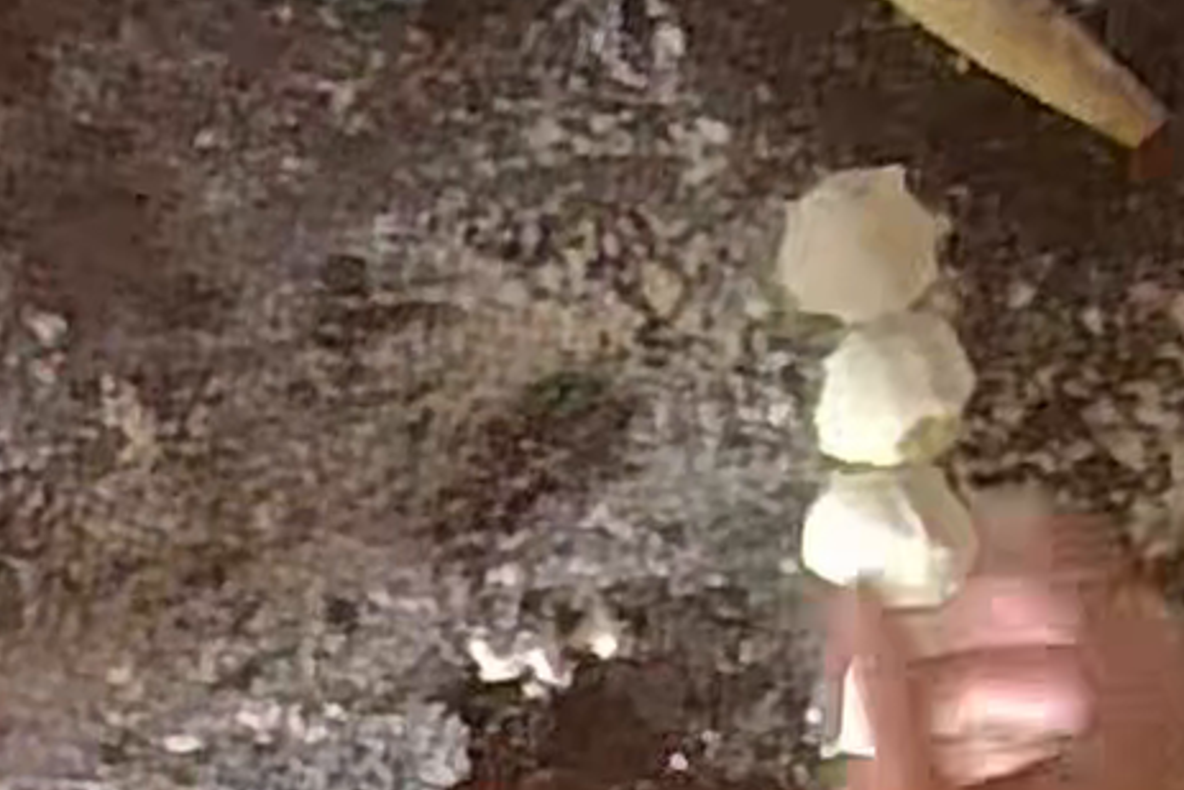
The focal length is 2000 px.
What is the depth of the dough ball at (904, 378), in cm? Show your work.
Edges: (819, 386), (975, 386)
Physical span ≈ 4.3 cm
Span in pixels = 975 − 819 = 156 px
Depth = focal length × physical span / span in pixels = 2000 × 4.3 / 156 = 55.1 cm
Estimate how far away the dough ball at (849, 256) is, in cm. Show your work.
Edges: (777, 247), (944, 246)
Physical span ≈ 4.6 cm
Span in pixels = √((944 − 777)² + (247 − 246)²) = 167 px
Depth = focal length × physical span / span in pixels = 2000 × 4.6 / 167 = 55.1 cm
